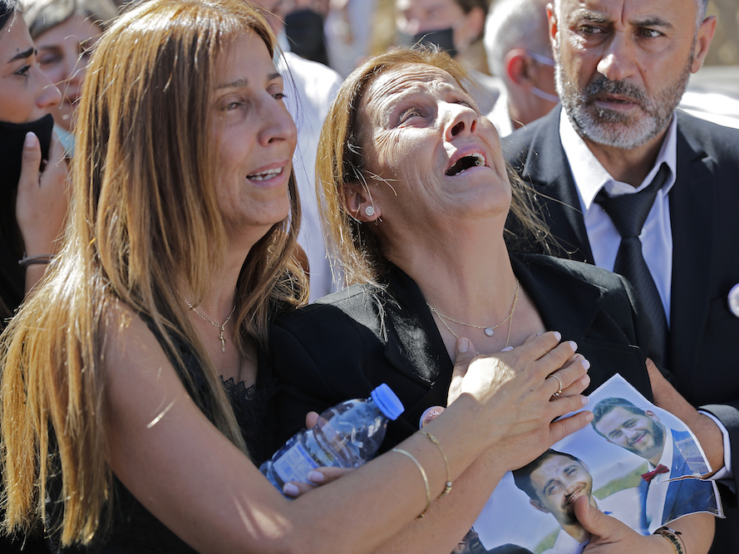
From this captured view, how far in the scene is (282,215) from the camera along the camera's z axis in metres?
2.04

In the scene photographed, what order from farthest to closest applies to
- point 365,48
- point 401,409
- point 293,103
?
point 365,48 > point 293,103 > point 401,409

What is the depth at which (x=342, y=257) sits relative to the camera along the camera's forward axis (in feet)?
8.12

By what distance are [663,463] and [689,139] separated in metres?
1.34

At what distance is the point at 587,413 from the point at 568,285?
0.49 meters

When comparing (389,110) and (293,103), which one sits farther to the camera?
(293,103)

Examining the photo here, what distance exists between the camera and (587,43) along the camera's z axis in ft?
9.25

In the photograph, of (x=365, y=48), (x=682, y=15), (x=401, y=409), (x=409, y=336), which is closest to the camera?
(x=401, y=409)

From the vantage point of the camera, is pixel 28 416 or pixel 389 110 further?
pixel 389 110

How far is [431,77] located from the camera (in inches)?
94.6

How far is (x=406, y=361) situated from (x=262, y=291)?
18.7 inches

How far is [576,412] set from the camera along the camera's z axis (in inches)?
82.0

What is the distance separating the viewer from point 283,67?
348 centimetres

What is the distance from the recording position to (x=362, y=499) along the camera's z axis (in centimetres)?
166

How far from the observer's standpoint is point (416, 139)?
2.23 metres

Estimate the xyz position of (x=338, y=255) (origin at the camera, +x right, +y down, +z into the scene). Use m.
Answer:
(-0.10, -0.07, 2.49)

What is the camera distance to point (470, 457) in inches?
70.6

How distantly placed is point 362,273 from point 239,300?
16.6 inches

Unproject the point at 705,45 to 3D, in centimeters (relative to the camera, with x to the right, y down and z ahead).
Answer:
(131, -91, 294)

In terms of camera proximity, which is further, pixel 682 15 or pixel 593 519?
pixel 682 15

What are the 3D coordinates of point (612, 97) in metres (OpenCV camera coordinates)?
(0.89, -0.66, 2.77)

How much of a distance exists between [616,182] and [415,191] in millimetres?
914

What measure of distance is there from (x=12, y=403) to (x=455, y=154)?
4.46 feet
